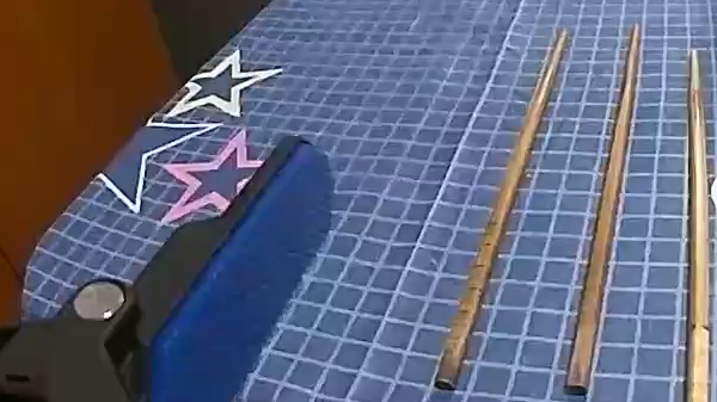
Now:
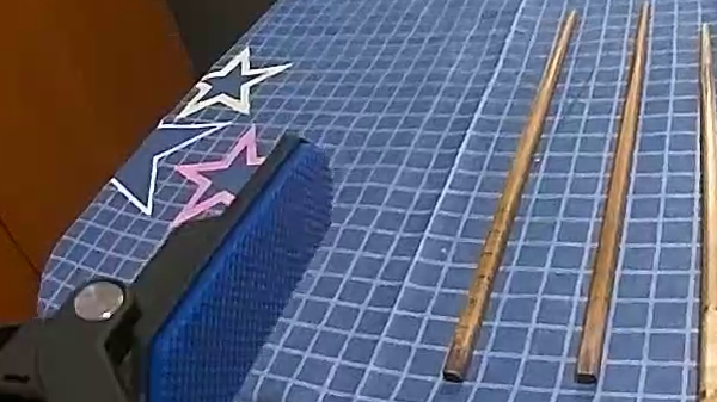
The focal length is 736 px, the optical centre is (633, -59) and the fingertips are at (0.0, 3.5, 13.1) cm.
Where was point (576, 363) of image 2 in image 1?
[566, 375]
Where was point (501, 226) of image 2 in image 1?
[492, 239]
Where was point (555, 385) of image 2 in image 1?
[545, 396]
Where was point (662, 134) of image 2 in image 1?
[651, 155]
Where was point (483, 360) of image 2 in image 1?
[475, 370]
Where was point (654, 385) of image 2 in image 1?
[642, 399]
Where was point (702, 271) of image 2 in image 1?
[689, 290]
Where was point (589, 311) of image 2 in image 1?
[579, 325]
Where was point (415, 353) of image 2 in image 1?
[406, 361]
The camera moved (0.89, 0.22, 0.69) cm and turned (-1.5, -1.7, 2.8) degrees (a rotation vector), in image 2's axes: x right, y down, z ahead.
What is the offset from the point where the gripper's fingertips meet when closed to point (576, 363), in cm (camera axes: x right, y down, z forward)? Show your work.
Match in image 1: (566, 375)
Lens distortion: noticeable, but triangulation still works here
With the camera's turn undone = (566, 375) rotated by (1.5, 1.7, -2.8) degrees = (609, 351)
Disparity in x = 609 - 576 = 33 px
Pixels from centre = 609 - 633 = -24 px
Depth = (focal length * move right - pixels from centre * move ahead) / disparity = (736 * 0.89 - (-24) * 0.69) / 33 = (655.04 - (-16.56)) / 33 = 671.6 / 33 = 20.4 cm
Right of the camera ~ -1.8 cm
Down from the camera ~ 13.3 cm
From the fingertips = (right, down, depth) - fingertips = (-1.8, 13.3, 20.4) - (0.0, 3.5, 13.1) = (-1.8, 9.8, 7.3) cm
Is that point where the fingertips would close? no
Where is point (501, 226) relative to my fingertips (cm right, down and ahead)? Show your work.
Match in image 1: (492, 239)
Lens distortion: noticeable, but triangulation still works here
With the camera's turn undone = (492, 239) rotated by (1.5, 1.7, -2.8) degrees = (530, 221)
Disparity in x = 530 - 501 = 29 px
Pixels from centre = 530 - 633 = -103 px
Depth = (focal length * move right - pixels from centre * move ahead) / disparity = (736 * 0.89 - (-103) * 0.69) / 29 = (655.04 - (-71.07)) / 29 = 726.11 / 29 = 25.0 cm
Right of the camera ~ -4.8 cm
Down from the camera ~ 10.3 cm
From the fingertips = (right, down, depth) - fingertips = (-4.8, 10.3, 25.0) - (0.0, 3.5, 13.1) = (-4.8, 6.8, 11.9) cm
Is that point where the fingertips would close? no
